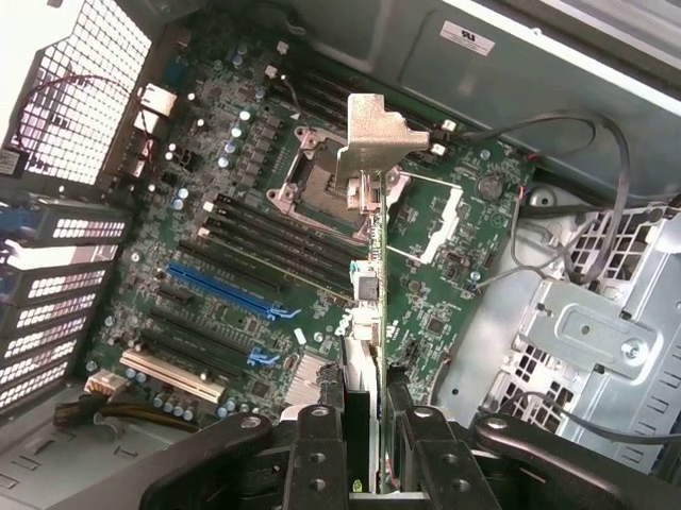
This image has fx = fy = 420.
### Find out if pixel (255, 72) is farther than 500 mm from the camera
True or false?
false

### If I'm looking through this camera, how far away is pixel (484, 58)?
about 247 mm

### So how far away from us is pixel (262, 160) in this picture?
about 338 mm

